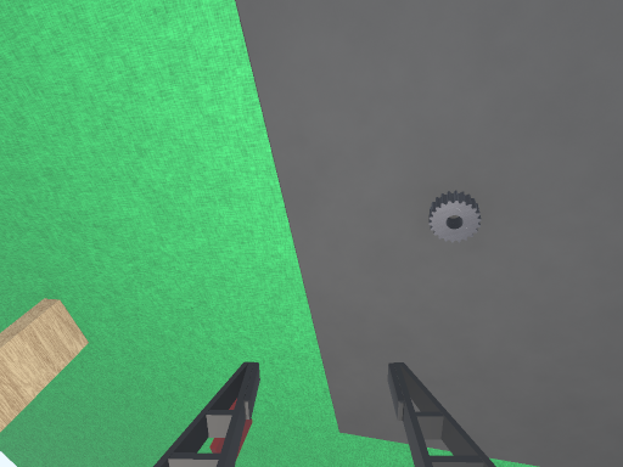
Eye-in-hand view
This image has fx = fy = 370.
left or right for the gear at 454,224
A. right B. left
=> A
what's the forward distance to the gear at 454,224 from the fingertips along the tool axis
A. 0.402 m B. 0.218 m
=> B
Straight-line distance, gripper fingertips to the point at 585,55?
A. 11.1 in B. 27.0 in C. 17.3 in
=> A
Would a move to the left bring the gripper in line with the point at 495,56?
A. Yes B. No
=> B
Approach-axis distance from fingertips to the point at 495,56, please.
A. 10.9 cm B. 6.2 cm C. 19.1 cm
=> C
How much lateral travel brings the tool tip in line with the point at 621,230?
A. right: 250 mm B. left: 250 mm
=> A
